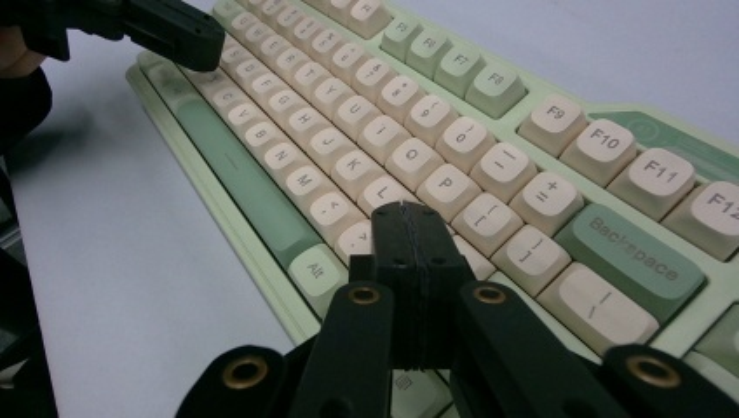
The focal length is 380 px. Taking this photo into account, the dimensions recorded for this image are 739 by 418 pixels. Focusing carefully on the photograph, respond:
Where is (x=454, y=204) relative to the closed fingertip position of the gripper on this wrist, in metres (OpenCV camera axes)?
(0.021, -0.008, 0.022)

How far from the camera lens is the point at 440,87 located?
168 mm

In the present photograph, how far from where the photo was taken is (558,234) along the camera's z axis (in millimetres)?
123

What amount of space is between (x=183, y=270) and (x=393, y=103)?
12.4cm

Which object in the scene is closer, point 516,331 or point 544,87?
point 516,331

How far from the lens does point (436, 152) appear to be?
151 mm

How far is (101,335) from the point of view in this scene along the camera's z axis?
0.553ft

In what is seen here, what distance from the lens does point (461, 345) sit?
68 millimetres

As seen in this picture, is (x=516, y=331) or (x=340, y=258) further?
(x=340, y=258)

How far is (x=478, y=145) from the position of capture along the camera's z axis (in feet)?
0.46

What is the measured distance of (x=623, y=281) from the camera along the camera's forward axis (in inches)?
4.27

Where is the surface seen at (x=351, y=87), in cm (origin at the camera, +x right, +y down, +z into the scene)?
(-0.8, -5.8, 18.2)

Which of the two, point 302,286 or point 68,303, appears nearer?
point 302,286

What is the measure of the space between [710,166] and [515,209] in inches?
2.48

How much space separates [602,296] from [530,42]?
0.16m

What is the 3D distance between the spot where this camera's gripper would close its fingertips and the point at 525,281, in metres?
0.04

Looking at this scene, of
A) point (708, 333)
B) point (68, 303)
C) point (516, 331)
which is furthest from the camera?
point (68, 303)

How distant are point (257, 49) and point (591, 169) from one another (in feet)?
0.59

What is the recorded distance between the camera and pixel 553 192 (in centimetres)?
12.4

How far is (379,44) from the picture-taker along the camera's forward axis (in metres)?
0.19

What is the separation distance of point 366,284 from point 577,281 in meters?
0.07

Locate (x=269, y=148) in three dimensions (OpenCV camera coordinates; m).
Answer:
(-0.045, -0.027, 0.171)

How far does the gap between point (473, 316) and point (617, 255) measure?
0.240 ft

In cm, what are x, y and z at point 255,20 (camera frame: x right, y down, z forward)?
(-6.8, -11.3, 22.5)

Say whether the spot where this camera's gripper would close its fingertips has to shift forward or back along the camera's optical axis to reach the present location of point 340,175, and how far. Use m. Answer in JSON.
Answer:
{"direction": "forward", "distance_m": 0.040}

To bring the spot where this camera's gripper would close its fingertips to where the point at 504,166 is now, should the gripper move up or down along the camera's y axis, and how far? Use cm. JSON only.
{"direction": "up", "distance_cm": 2.1}

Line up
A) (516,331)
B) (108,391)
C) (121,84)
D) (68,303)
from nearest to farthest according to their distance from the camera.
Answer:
(516,331) < (108,391) < (68,303) < (121,84)
